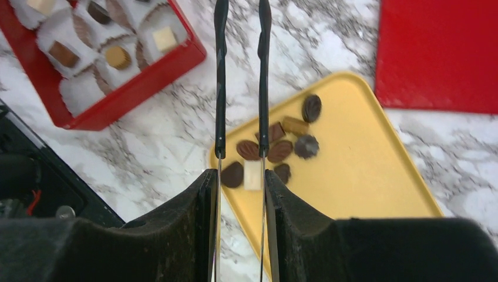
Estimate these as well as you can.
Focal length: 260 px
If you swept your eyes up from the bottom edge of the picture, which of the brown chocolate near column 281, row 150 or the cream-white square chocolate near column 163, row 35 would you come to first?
the brown chocolate

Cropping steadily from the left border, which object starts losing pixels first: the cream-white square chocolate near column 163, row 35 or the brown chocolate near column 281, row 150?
the cream-white square chocolate

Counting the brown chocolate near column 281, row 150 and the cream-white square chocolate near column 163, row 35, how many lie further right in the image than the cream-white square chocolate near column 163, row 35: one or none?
one

